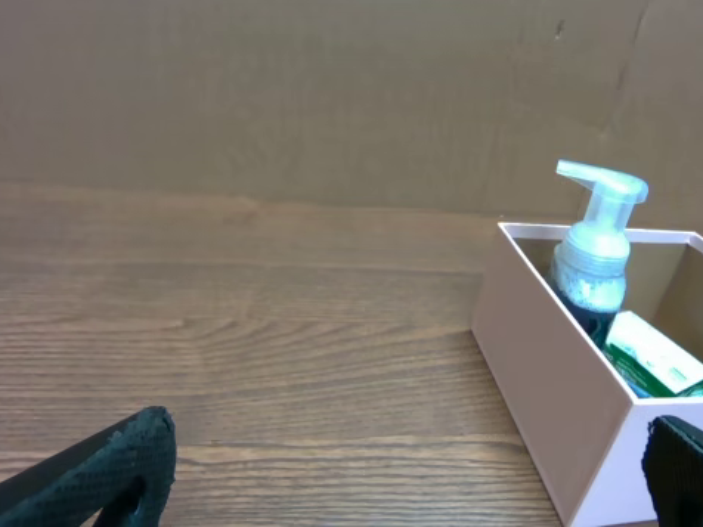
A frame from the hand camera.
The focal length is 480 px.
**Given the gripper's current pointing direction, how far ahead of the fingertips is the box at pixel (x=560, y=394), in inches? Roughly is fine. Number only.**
6

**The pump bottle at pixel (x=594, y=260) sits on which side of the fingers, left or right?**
right

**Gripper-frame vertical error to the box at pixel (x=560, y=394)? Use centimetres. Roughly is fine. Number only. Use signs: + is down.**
11

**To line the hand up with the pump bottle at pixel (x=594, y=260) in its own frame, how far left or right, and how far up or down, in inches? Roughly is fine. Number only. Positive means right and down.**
(4, 2)

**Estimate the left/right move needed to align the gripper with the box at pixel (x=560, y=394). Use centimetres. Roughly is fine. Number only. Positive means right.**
8

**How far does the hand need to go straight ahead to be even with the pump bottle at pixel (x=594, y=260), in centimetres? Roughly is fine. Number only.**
20

